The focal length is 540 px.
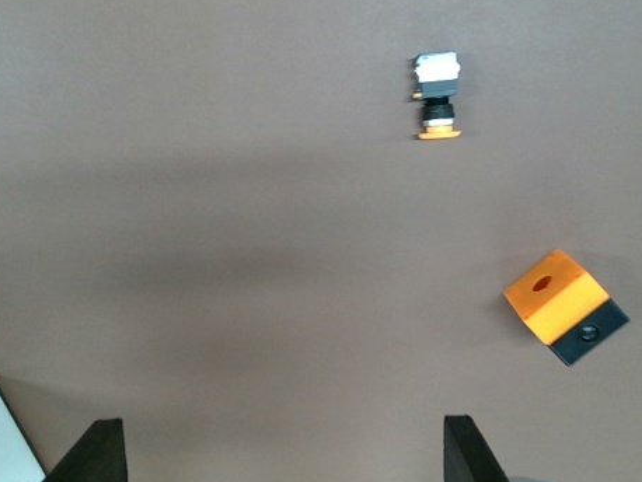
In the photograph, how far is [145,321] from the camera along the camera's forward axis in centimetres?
60.0

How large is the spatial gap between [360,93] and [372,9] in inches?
3.00

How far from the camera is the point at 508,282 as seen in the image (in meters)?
0.562

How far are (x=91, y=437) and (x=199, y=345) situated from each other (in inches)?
18.70

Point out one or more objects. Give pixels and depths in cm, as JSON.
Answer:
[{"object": "orange cube", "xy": [564, 303], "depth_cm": 48.8}]

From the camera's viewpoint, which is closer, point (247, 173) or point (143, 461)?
point (247, 173)

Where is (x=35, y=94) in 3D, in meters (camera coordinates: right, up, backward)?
(-0.285, 0.147, -0.535)

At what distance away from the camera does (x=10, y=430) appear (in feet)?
2.052

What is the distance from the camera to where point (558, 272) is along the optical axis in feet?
1.692

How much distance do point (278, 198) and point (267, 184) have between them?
0.059 ft

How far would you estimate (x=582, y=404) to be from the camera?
1.961 ft

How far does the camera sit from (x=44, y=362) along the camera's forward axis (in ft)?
2.043

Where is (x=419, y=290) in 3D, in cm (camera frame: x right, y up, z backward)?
(10.3, -5.2, -57.0)

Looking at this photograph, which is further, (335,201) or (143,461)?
(143,461)

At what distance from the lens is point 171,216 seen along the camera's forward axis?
1.850 ft

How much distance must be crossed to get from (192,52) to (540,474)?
0.597 metres

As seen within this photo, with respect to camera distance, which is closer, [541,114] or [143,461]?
[541,114]

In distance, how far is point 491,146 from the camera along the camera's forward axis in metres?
0.523
